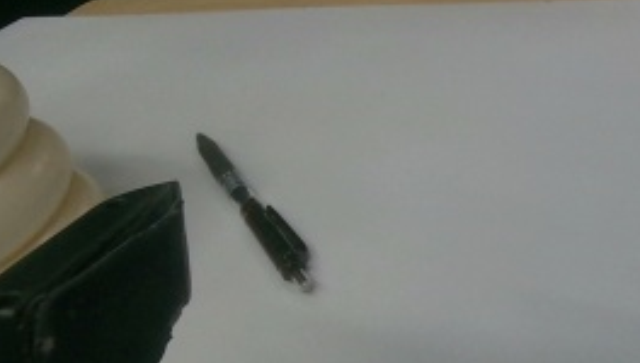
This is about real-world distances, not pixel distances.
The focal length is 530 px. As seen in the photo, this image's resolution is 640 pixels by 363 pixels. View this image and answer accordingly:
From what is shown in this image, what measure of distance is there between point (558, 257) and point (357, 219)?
8.9 centimetres

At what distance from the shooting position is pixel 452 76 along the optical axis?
0.996 feet

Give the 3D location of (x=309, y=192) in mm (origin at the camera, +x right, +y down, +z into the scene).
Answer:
(-4, 5, 264)

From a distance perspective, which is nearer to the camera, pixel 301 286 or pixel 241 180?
pixel 301 286

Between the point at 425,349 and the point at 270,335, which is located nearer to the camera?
the point at 425,349

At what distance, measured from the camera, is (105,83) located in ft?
1.454

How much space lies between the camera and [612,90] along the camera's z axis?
25.1 centimetres

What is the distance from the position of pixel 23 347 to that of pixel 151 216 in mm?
21

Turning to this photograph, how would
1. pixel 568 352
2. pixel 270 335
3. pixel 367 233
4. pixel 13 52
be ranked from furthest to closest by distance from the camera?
pixel 13 52
pixel 367 233
pixel 270 335
pixel 568 352

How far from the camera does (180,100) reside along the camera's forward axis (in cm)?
38.0

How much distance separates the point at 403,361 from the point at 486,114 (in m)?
0.142

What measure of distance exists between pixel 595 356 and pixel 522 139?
0.380 ft

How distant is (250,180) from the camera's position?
286 mm

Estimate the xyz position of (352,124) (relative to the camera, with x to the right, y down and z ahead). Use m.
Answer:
(0.019, -0.032, 0.296)

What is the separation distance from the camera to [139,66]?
1.478ft

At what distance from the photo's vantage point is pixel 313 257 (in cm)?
23.0

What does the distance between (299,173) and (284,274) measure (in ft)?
0.234

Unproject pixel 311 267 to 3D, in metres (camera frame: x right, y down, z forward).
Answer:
(-0.003, 0.036, 0.227)

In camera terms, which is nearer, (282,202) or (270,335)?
(270,335)

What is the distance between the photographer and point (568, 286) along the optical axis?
18.0cm

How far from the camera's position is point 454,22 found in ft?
1.158

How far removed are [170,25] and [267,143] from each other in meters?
0.255

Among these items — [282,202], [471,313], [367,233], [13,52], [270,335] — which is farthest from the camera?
[13,52]
